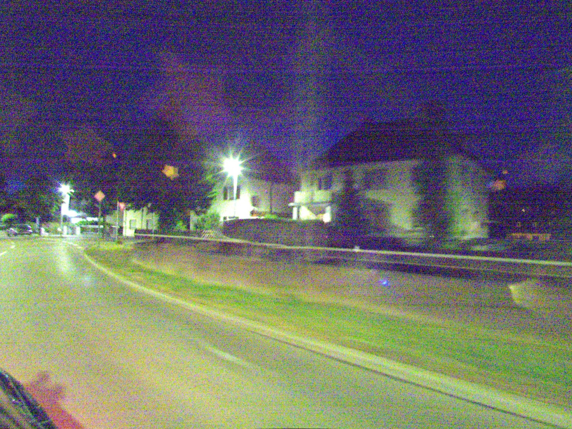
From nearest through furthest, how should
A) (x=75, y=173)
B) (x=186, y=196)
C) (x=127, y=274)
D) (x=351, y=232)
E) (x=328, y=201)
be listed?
(x=127, y=274) < (x=186, y=196) < (x=351, y=232) < (x=328, y=201) < (x=75, y=173)

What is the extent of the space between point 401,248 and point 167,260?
27.8 feet

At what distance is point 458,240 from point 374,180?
1292cm

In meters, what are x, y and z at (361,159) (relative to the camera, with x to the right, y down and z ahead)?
(5.71, -4.05, 26.73)

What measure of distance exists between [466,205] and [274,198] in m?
24.5

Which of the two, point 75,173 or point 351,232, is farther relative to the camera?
point 75,173

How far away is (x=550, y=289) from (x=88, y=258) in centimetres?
1668

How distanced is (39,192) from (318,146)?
43137mm

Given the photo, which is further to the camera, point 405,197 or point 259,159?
point 259,159

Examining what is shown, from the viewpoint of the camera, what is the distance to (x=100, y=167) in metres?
35.7

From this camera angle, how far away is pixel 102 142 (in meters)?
35.1

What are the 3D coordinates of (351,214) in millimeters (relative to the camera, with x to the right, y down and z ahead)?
(4342, -26, 23279)

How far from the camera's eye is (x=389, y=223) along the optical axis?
2433cm

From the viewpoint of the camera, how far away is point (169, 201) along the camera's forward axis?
64.1 ft

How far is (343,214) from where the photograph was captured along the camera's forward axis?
23.4 m

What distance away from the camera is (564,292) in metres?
10.6

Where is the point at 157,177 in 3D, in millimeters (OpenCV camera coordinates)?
(-7483, -2119, 21100)

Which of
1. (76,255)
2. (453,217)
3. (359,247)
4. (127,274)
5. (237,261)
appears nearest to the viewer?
(237,261)

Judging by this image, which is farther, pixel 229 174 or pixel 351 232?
pixel 229 174

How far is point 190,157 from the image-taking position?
2011 centimetres

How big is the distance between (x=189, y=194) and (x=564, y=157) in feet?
58.1

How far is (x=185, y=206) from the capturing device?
19078mm

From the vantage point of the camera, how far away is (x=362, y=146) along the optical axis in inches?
1116
